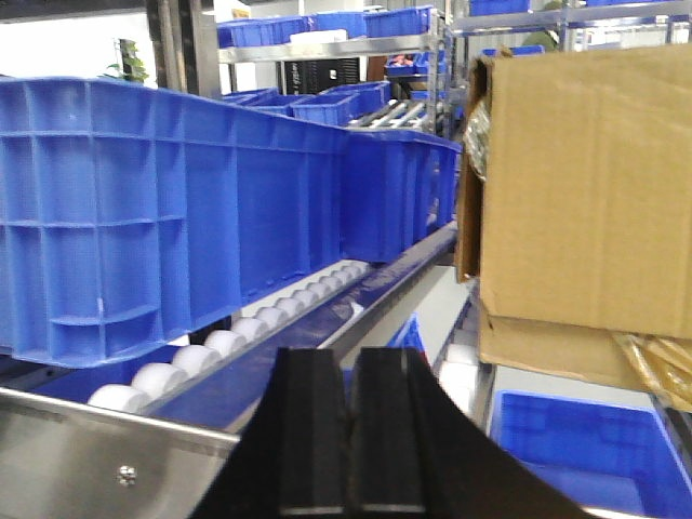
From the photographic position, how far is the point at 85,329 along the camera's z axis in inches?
12.03

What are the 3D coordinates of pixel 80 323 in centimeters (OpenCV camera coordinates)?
(-14.9, 4.6, 29.8)

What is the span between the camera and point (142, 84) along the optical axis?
0.305m

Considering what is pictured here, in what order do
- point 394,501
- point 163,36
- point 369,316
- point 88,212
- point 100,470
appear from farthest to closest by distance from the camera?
point 163,36, point 369,316, point 88,212, point 100,470, point 394,501

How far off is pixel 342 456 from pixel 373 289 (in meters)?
0.371

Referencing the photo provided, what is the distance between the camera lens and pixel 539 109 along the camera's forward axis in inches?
12.35

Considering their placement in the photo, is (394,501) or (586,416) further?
(586,416)

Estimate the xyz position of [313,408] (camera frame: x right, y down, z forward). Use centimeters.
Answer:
(-0.6, 2.8, 9.1)

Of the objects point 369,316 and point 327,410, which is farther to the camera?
point 369,316

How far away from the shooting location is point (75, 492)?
0.230 metres

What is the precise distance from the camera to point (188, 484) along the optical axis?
0.214 m

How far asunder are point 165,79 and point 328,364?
94.3cm

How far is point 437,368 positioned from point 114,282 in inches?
8.36

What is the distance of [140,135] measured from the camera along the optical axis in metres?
0.312

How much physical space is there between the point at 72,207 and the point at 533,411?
102.6cm

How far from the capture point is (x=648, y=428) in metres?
1.060

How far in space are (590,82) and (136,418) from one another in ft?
0.943

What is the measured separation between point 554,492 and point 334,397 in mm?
39

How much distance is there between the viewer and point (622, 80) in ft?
0.969

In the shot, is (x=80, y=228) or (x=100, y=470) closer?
(x=100, y=470)

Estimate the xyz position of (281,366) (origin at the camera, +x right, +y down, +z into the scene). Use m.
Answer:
(-0.013, 0.024, 0.103)

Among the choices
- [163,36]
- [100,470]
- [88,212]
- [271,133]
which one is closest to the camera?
[100,470]

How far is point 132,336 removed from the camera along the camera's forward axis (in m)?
0.324
